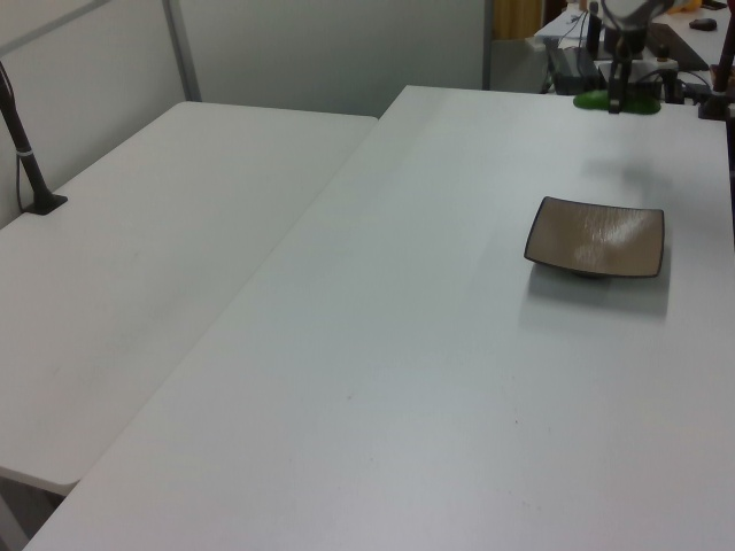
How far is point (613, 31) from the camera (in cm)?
130.5
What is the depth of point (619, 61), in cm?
132.1
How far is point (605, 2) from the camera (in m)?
1.160
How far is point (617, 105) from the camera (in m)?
1.385
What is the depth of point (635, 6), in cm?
111.8
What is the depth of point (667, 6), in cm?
114.4
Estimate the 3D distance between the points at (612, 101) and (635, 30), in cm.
13.9
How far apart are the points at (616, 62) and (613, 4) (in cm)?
20.0
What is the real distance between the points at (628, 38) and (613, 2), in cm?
16.7
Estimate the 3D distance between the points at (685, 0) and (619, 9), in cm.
12.1
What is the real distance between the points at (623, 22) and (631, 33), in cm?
14.7
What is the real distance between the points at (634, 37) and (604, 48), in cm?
6.1
